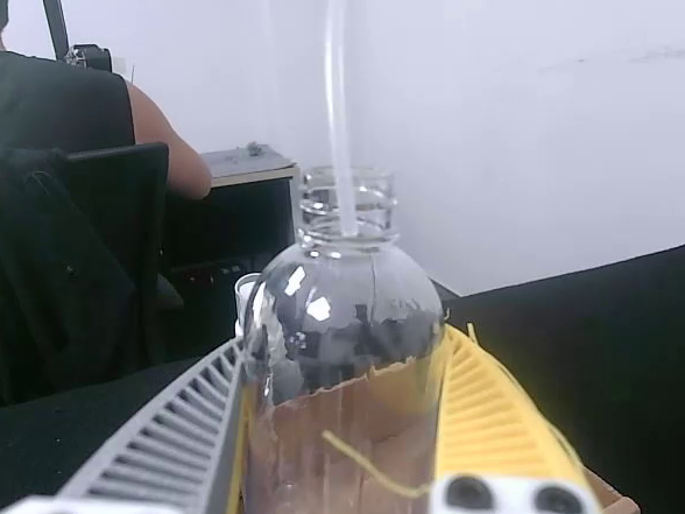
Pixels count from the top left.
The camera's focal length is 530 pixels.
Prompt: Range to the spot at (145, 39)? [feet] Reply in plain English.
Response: From the lens, the spot at (145, 39) is about 5.6 feet away.

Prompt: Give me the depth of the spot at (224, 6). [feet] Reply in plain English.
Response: From the lens, the spot at (224, 6) is about 5.7 feet away.

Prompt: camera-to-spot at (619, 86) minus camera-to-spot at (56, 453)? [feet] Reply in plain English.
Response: The offset in depth of the spot at (619, 86) relative to the spot at (56, 453) is 1.3 feet.

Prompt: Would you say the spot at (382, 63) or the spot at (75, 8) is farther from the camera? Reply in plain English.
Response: Of the spot at (382, 63) and the spot at (75, 8), the one farther from the camera is the spot at (75, 8).

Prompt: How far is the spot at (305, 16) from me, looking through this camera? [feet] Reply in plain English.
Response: The distance from the camera to the spot at (305, 16) is 5.4 feet.

